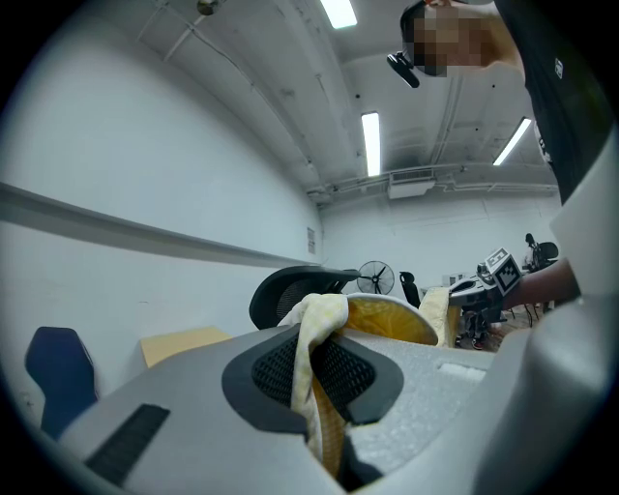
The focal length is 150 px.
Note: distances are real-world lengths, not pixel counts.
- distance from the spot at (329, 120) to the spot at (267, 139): 0.96 m
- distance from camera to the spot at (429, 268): 2.71 m
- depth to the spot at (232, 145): 1.35 m
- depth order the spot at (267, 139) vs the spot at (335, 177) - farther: the spot at (335, 177)
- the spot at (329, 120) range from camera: 1.73 m
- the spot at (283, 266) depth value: 2.36 m
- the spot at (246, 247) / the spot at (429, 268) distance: 3.61 m
